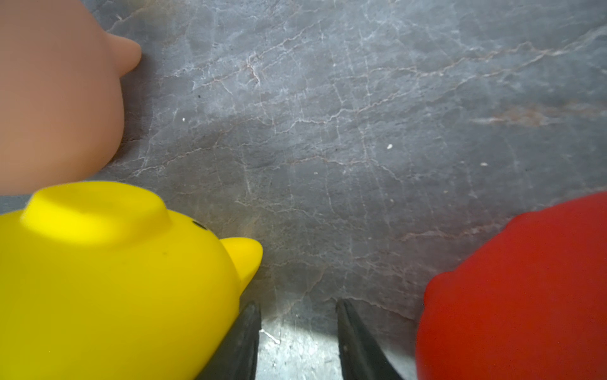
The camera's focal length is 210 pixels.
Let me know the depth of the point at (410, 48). around 12.3 cm
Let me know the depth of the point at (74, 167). around 11.7 cm
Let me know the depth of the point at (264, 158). around 13.4 cm
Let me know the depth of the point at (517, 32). around 11.2 cm
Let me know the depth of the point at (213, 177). around 14.0 cm
